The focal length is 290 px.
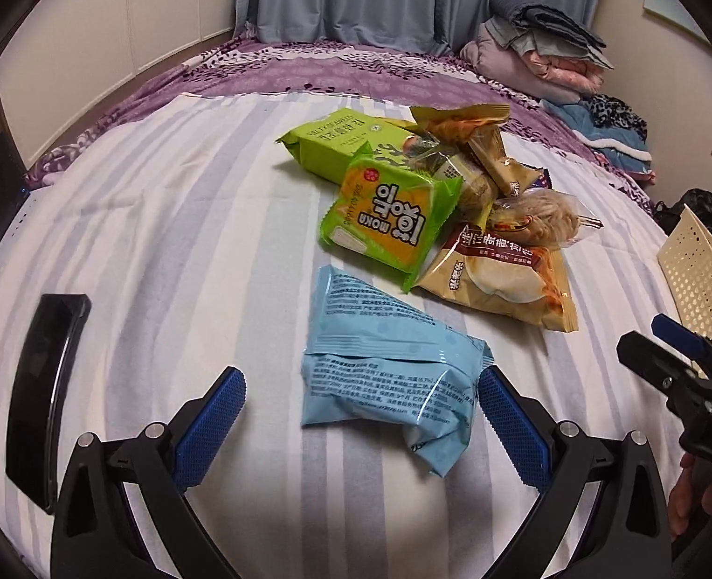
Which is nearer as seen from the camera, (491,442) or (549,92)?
(491,442)

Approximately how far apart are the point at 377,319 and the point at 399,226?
62mm

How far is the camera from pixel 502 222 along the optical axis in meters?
0.18

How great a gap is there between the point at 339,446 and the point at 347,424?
0.01 m

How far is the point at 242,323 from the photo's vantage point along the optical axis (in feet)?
0.51

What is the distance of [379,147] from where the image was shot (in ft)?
0.69

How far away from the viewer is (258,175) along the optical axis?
0.760 feet

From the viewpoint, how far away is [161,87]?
1.819ft

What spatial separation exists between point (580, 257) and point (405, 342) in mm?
229

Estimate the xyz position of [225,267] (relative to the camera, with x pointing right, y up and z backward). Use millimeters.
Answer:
(-85, 14, -175)

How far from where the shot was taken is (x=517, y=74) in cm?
86.0

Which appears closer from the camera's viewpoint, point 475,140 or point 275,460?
point 275,460

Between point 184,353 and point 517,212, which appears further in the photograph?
point 517,212

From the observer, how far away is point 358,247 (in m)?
0.18

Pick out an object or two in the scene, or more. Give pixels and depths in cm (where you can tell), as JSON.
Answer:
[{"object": "flatter lime-green seaweed pack", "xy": [335, 137], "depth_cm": 21.3}, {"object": "tan foil bag", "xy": [502, 282], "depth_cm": 15.5}, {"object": "glossy green-and-yellow pack", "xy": [386, 216], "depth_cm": 16.6}, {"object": "smooth black phone-like slab", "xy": [45, 394]}, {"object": "crinkled light-blue snack packet", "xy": [386, 371], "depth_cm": 11.6}]

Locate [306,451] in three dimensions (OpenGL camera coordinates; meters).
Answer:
(-0.024, -0.077, -0.120)

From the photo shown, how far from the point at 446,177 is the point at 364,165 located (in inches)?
2.08

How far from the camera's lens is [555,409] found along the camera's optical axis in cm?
13.6
